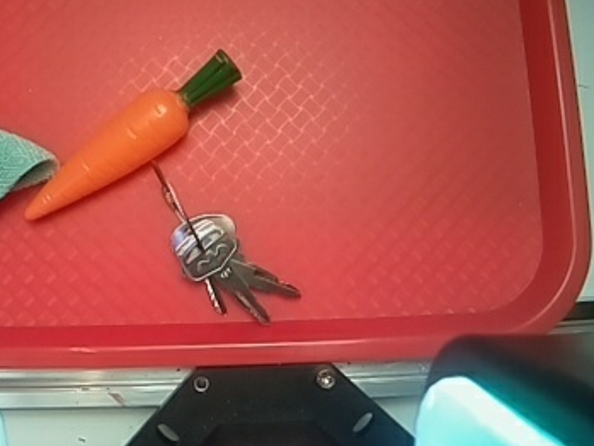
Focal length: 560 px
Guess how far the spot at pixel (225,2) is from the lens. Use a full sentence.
The distance between the lens and the spot at pixel (225,2) is 29.7 cm.

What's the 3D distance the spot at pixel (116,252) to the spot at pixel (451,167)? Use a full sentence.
The distance from the spot at pixel (116,252) to the spot at pixel (451,167) is 18.2 cm.

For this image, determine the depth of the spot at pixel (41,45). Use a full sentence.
From the look of it, the spot at pixel (41,45) is 28.0 cm from the camera.

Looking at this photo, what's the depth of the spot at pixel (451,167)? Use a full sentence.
The spot at pixel (451,167) is at a depth of 31.3 cm.

